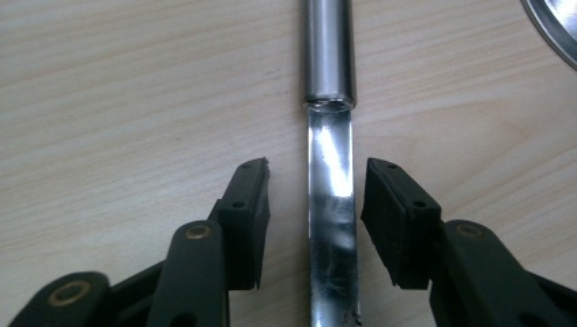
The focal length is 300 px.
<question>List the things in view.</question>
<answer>A shiny metal utensil, two black gripper fingers, part of a round-edged metal object and a light wood-grain surface.</answer>
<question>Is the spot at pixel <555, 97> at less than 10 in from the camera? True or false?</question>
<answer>true</answer>
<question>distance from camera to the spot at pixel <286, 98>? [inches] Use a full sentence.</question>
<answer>The spot at pixel <286, 98> is at a depth of 5.0 in.</answer>
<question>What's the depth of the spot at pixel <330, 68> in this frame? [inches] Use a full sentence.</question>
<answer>Looking through the camera, the spot at pixel <330, 68> is about 4.6 in away.</answer>
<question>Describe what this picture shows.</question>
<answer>A black two-fingered gripper is positioned with its fingers on either side of a long, shiny metal utensil on a pale wood-grain surface, with a curved metal edge in the top right corner.</answer>
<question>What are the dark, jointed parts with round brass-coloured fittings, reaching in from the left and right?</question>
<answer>Gripper fingers</answer>
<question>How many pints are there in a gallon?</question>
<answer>Eight pints</answer>
